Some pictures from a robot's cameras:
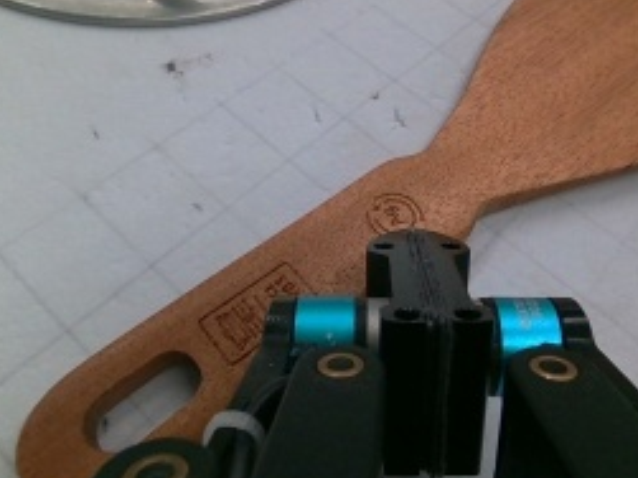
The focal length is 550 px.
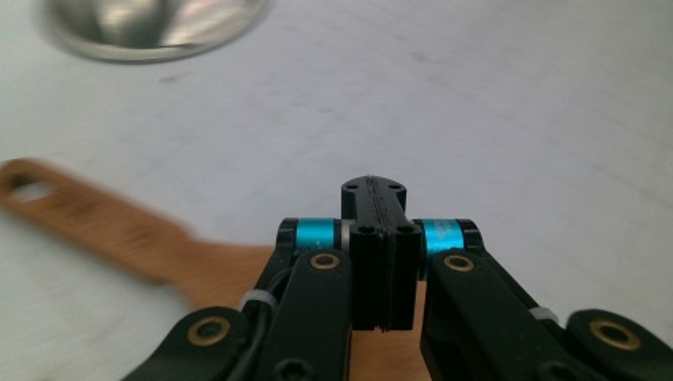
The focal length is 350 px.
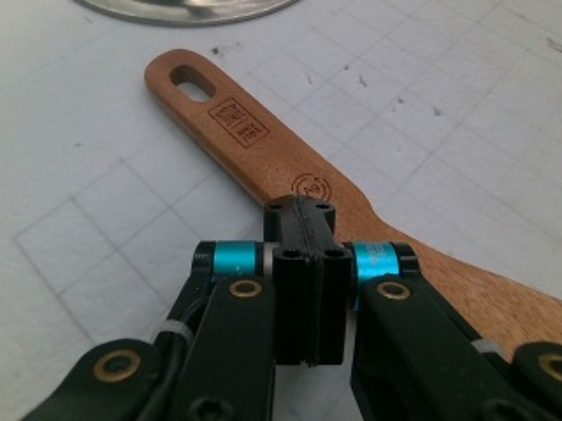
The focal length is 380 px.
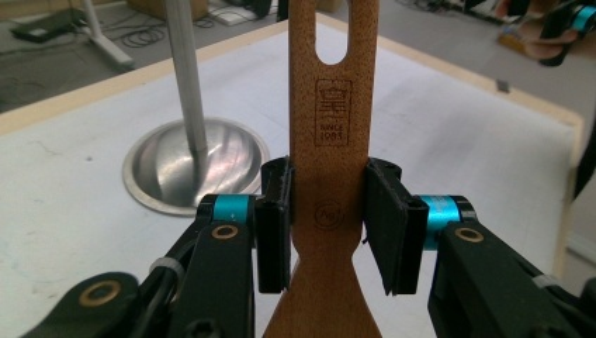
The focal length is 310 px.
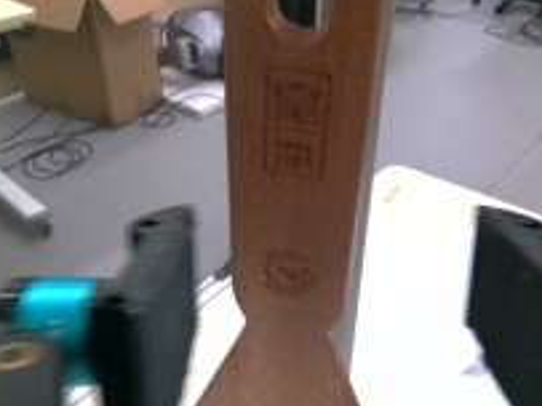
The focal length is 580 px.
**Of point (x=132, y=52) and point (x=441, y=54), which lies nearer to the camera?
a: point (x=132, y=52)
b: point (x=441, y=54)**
a: point (x=132, y=52)

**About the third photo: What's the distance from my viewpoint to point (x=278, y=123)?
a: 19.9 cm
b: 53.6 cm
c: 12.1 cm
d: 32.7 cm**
c: 12.1 cm

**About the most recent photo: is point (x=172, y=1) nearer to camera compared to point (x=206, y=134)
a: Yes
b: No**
b: No

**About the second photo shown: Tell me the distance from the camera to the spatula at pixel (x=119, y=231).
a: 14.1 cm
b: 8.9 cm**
a: 14.1 cm

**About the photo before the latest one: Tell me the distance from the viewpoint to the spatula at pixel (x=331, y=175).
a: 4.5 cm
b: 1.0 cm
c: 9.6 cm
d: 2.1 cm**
c: 9.6 cm

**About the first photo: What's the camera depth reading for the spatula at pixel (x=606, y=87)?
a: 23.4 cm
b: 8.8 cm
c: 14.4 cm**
c: 14.4 cm

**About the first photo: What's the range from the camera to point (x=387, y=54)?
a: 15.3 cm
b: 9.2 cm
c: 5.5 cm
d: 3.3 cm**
a: 15.3 cm

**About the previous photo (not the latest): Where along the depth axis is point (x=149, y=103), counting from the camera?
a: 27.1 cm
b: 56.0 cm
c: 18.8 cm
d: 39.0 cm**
d: 39.0 cm

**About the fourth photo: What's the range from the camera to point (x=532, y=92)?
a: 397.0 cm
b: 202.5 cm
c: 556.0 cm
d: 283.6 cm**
b: 202.5 cm

